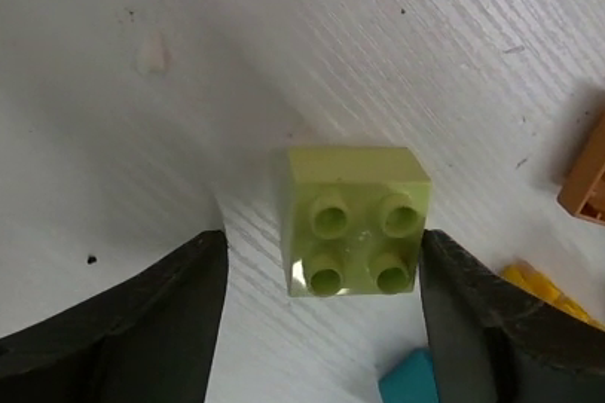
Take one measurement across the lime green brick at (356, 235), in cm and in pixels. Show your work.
Actual size ≈ 3.6 cm
Opposite edges: (356, 147), (356, 293)
Apparent size = 293 − 147 = 146 px
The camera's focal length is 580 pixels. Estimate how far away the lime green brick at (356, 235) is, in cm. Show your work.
Depth = focal length × actual size / apparent size = 580 × 3.6 / 146 = 14.3 cm
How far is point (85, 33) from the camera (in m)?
0.122
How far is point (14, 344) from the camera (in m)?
0.078
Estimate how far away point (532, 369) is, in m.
0.061
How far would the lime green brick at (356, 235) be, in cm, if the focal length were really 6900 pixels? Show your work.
Depth = focal length × actual size / apparent size = 6900 × 3.6 / 146 = 170.1 cm
